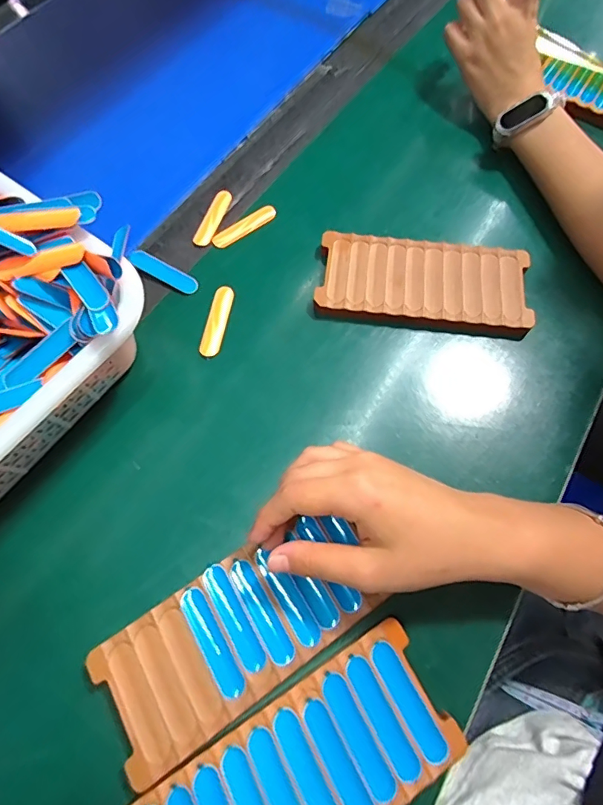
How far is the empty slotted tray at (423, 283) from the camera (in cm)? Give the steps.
Edge pixels: (315, 288), (534, 314)
Real span ≈ 18.5 cm
Span in the image = √((534 - 315)² + (314 - 288)²) = 221 px
Focal length ≈ 470 px
Distance from the camera = focal length × real span / span in the image = 470 × 18.5 / 221 = 39.3 cm
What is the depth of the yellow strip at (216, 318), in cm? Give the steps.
Edge pixels: (227, 285), (206, 358)
Real span ≈ 6.1 cm
Span in the image = √((227 - 206)² + (358 - 285)²) = 76 px
Distance from the camera = focal length × real span / span in the image = 470 × 6.1 / 76 = 37.7 cm
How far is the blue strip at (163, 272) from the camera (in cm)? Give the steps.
Edge pixels: (128, 254), (197, 290)
Real span ≈ 6.6 cm
Span in the image = √((197 - 128)² + (290 - 254)²) = 78 px
Distance from the camera = focal length × real span / span in the image = 470 × 6.6 / 78 = 39.8 cm
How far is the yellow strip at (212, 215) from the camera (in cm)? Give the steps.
Edge pixels: (228, 190), (198, 247)
Real span ≈ 5.8 cm
Span in the image = √((228 - 198)² + (247 - 190)²) = 64 px
Distance from the camera = focal length × real span / span in the image = 470 × 5.8 / 64 = 42.6 cm
